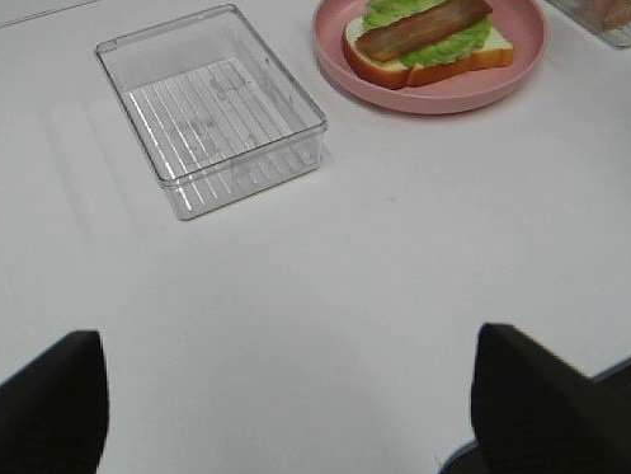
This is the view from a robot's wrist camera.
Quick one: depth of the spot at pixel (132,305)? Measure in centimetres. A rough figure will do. Measured from the camera, the spot at pixel (132,305) is 42 cm away.
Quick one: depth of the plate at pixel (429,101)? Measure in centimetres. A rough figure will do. Measured from the camera, the plate at pixel (429,101) is 51 cm away.
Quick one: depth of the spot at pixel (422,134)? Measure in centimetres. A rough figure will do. Measured from the camera, the spot at pixel (422,134) is 52 cm away.
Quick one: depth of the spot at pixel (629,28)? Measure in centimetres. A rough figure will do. Measured from the camera, the spot at pixel (629,28) is 57 cm away.
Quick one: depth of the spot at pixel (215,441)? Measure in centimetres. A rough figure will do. Measured from the camera, the spot at pixel (215,441) is 37 cm away.
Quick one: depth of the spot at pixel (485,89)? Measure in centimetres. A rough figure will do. Measured from the camera, the spot at pixel (485,89) is 52 cm away.
